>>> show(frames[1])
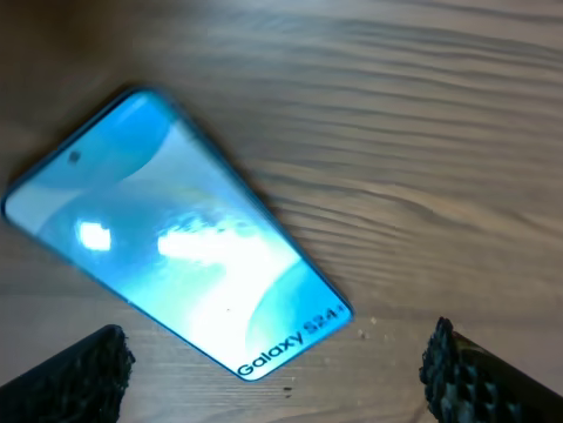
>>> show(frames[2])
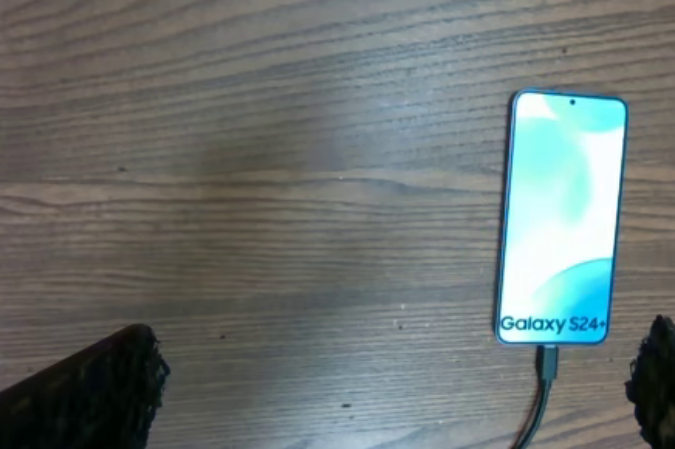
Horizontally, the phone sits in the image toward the right.
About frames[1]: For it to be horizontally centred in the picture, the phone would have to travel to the right.
